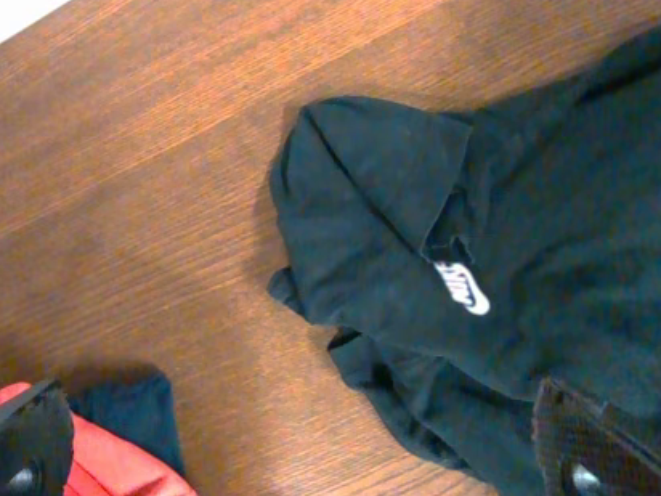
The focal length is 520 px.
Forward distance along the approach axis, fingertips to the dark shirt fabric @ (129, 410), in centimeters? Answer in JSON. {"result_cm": 16.0}
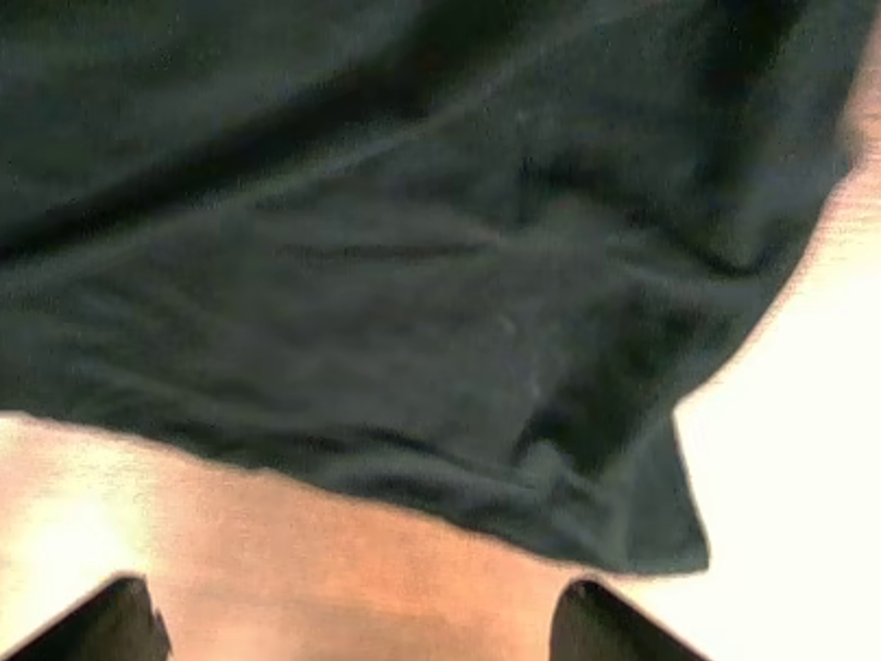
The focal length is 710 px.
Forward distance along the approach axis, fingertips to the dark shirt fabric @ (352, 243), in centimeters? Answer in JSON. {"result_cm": 14.6}
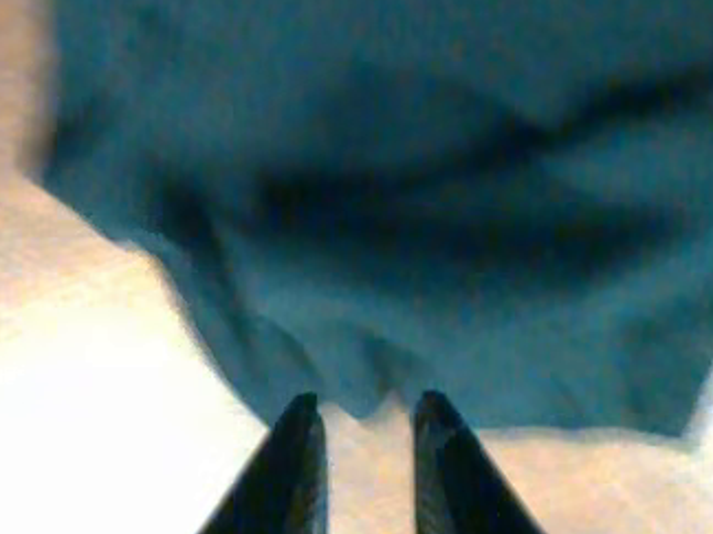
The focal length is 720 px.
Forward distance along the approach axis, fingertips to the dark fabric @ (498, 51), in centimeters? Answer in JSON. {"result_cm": 10.2}
